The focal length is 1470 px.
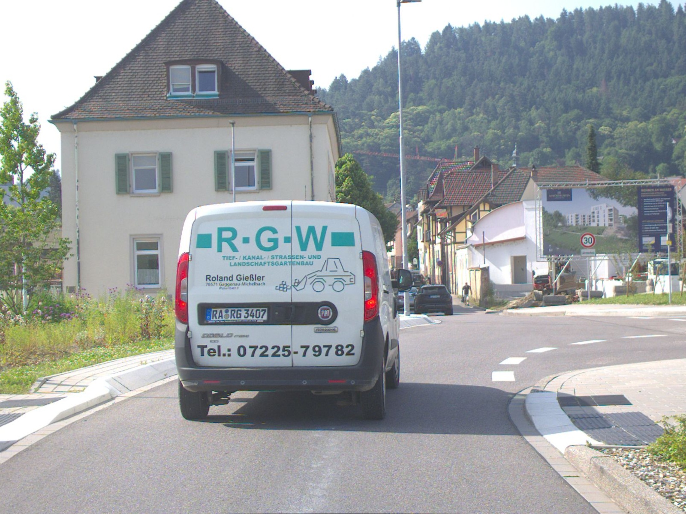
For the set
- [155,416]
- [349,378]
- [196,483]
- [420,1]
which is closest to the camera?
[196,483]

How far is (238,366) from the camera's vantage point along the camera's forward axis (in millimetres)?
11677

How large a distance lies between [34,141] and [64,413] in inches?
1004

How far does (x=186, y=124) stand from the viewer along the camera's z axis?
62.2 meters

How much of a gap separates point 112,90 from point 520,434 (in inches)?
2102

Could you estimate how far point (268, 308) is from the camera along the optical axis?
38.0ft

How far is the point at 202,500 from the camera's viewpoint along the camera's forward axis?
28.0 ft

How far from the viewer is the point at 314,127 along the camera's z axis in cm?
6220

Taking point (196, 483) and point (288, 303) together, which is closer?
point (196, 483)

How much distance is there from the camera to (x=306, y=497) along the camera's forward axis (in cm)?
876

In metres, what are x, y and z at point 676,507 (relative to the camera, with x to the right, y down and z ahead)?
(1.76, 1.31, 7.78)

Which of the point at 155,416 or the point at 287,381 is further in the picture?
the point at 155,416

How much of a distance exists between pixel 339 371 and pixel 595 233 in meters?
46.6

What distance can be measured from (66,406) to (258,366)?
249 cm

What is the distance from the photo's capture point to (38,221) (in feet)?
106

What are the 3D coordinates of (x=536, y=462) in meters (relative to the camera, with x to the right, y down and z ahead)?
(1.33, 1.40, 10.07)

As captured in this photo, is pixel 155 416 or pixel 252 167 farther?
pixel 252 167

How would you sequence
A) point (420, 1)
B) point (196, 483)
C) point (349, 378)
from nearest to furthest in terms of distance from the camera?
point (196, 483) → point (349, 378) → point (420, 1)

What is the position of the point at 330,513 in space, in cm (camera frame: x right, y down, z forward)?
(-7, 142, 820)

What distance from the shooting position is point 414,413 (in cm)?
1306

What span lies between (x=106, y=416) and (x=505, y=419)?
11.4ft

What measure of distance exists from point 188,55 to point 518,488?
56604mm

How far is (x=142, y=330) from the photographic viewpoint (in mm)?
26588
